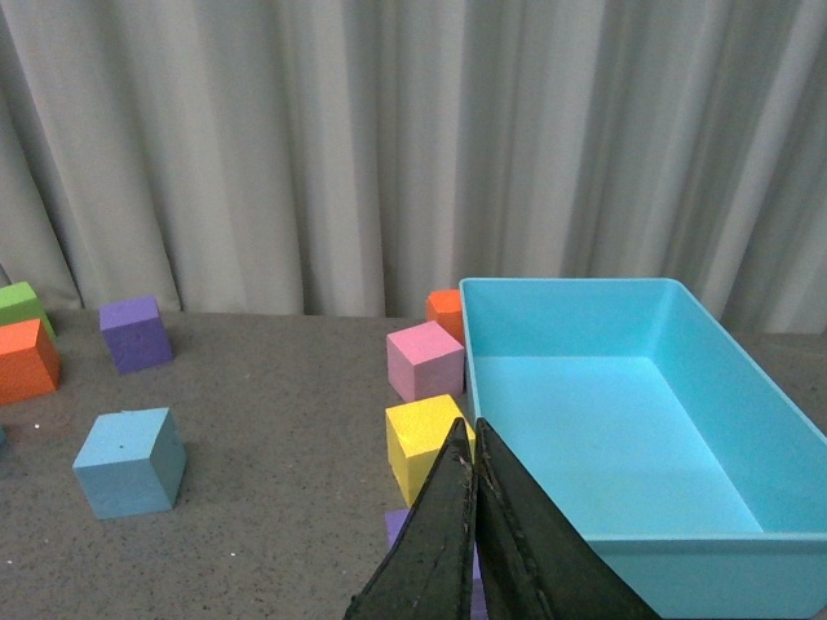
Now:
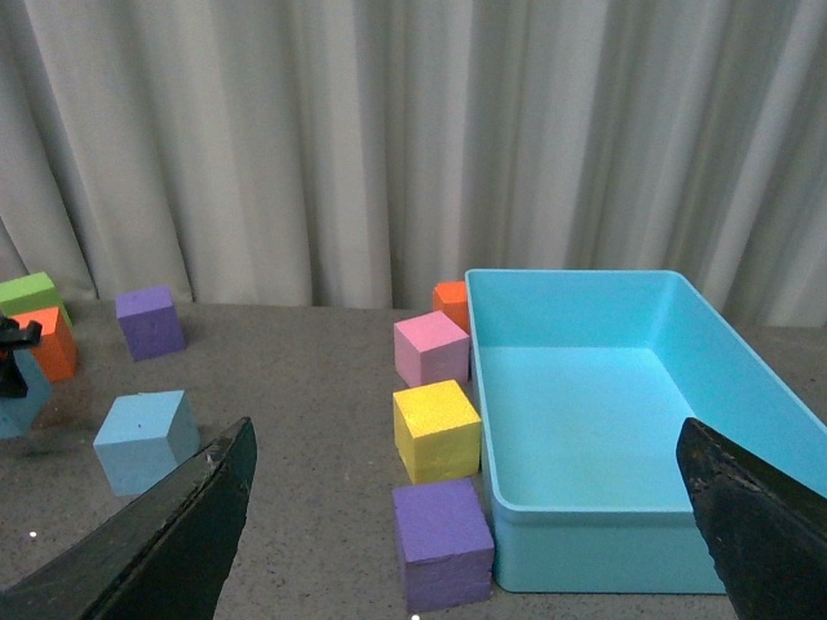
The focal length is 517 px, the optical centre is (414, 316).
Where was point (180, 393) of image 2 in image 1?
[164, 410]
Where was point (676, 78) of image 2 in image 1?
[674, 82]
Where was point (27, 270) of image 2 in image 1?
[9, 280]
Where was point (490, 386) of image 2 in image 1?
[485, 399]
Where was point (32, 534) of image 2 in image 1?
[9, 561]
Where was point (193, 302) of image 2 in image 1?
[181, 311]
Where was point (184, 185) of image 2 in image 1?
[170, 191]
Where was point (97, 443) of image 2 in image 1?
[77, 466]
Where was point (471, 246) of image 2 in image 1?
[465, 251]
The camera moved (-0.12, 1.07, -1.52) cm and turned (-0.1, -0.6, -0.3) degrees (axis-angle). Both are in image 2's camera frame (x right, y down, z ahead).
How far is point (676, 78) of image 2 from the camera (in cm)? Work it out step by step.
Same point in image 1: (674, 82)
Lens distortion: small
Without the rotation = (674, 82) rotated by (0.1, 0.6, 0.3) degrees = (682, 81)
Shift in x = 682 - 676 = 6 px, too small to triangulate
Estimated depth: about 56.9 cm
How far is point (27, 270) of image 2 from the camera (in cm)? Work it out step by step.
Same point in image 1: (9, 280)
Lens distortion: small
Without the rotation = (9, 280) rotated by (0.1, 0.6, 0.3) degrees = (18, 277)
Shift in x = 18 - 27 = -9 px, too small to triangulate
Estimated depth: about 70.9 cm
